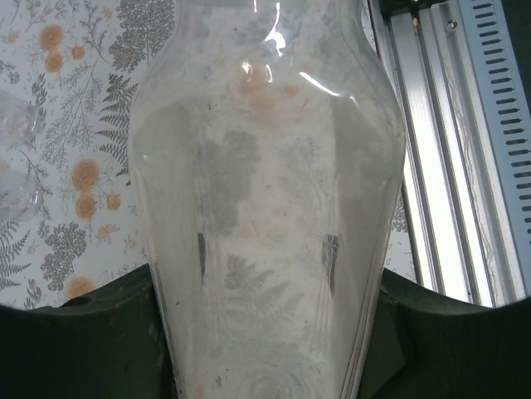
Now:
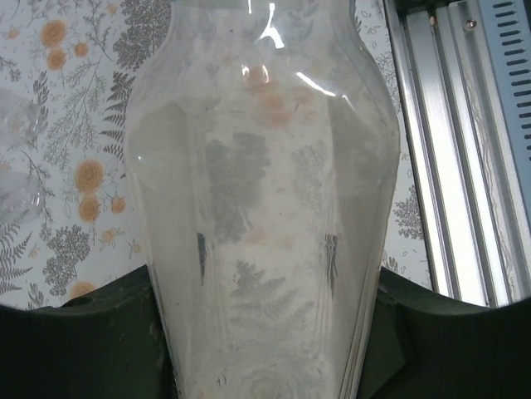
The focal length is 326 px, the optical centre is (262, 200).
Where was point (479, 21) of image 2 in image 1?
[459, 22]
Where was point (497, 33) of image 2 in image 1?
[477, 33]
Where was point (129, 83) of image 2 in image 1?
[124, 84]
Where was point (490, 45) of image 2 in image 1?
[470, 44]
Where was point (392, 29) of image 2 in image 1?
[376, 30]
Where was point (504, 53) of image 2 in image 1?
[483, 52]
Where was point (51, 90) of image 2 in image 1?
[49, 92]
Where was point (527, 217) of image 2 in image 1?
[506, 209]
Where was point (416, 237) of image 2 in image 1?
[401, 230]
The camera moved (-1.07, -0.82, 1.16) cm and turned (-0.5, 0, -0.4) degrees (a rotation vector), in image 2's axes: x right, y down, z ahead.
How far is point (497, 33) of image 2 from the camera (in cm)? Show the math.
Match in image 1: (477, 33)
Lens distortion: small
Without the rotation = (477, 33) rotated by (0.5, 0, 0.4) degrees = (479, 31)
Parallax in x = 479 - 497 = -18 px
Pixels from centre = 479 - 262 = 217 px
Depth = (focal length * move right - pixels from centre * move ahead) / parallax = (326 * (-1.07) - 217 * 1.16) / (-18) = (-348.82 - 251.72) / (-18) = -600.54 / (-18) = 33.4 cm
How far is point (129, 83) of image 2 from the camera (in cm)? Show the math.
Match in image 1: (124, 84)
Lens distortion: small
Without the rotation = (124, 84) rotated by (0.5, 0, 0.4) degrees = (124, 80)
Parallax in x = 124 - 129 = -5 px, too small to triangulate
Depth by eye ~ 40.7 cm
